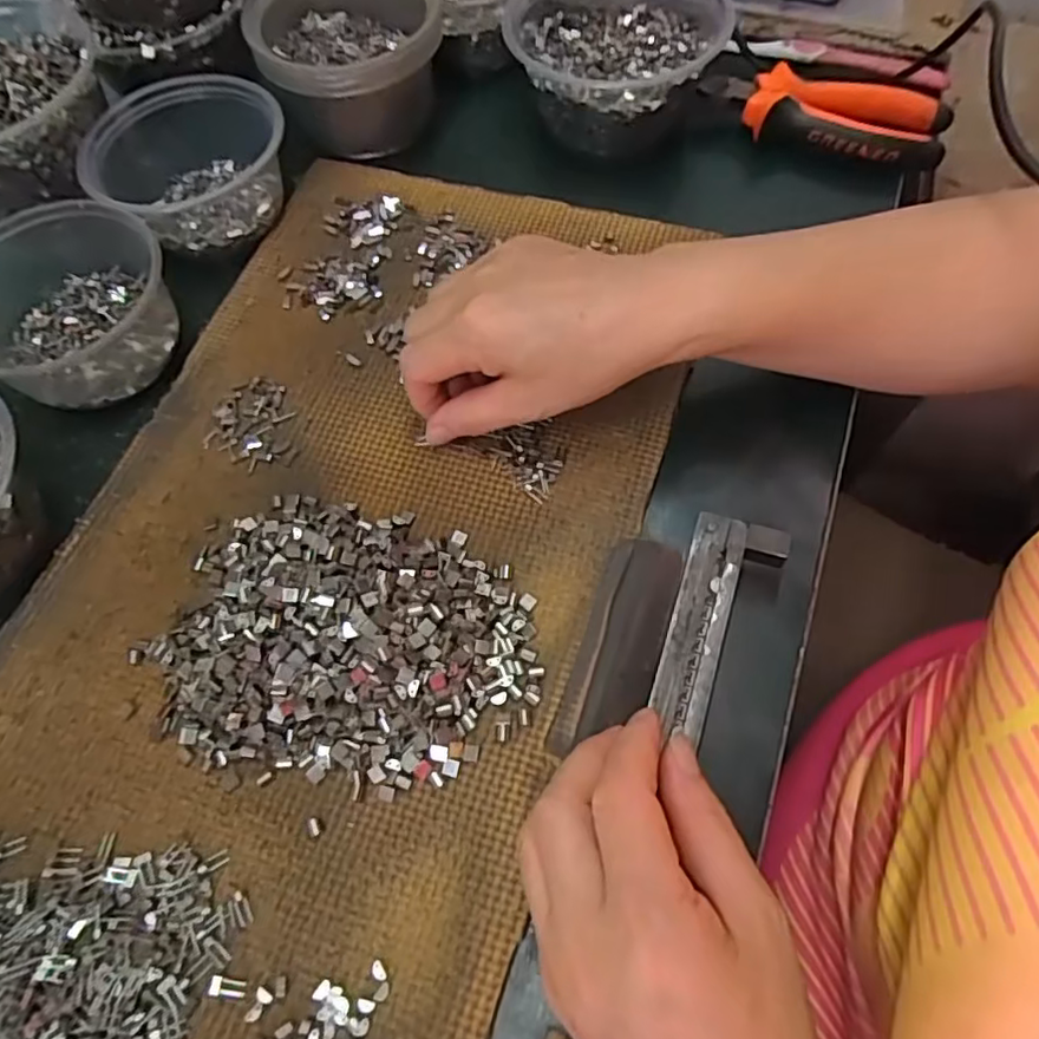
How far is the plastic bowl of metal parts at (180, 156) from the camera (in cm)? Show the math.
Edges: (76, 167), (280, 167)
Physical size parallel to the image plane ≈ 12.4 cm
Size in pixels = 280 - 76 = 204 px
Focal length ≈ 700 px
Depth = focal length × physical size / size in pixels = 700 × 12.4 / 204 = 42.5 cm
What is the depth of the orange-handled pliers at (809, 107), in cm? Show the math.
Edges: (697, 85), (946, 131)
Physical size parallel to the image plane ≈ 16.1 cm
Size in pixels = √((946 - 697)² + (131 - 85)²) = 253 px
Depth = focal length × physical size / size in pixels = 700 × 16.1 / 253 = 44.5 cm
